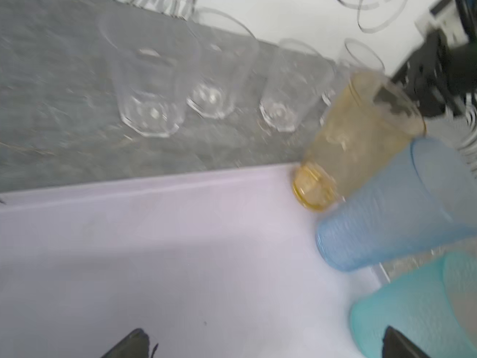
Question: If the gripper needs to retreat from the tall teal dimpled tumbler at x=448, y=304, does it go right or left from the camera's viewpoint?
Answer: Left

Question: Counting pixel columns from the left edge, does the tall blue tumbler at x=419, y=206 come after the middle column?
Answer: Yes

Question: A curtain is raised over the photo from its bottom edge. Which of the tall blue tumbler at x=419, y=206 or the tall teal dimpled tumbler at x=448, y=304 gets covered first?
Answer: The tall teal dimpled tumbler

Question: Reading the photo row by row from the bottom, which of the tall teal dimpled tumbler at x=448, y=304 or the tall blue tumbler at x=419, y=206 would you reach first?
Answer: The tall teal dimpled tumbler

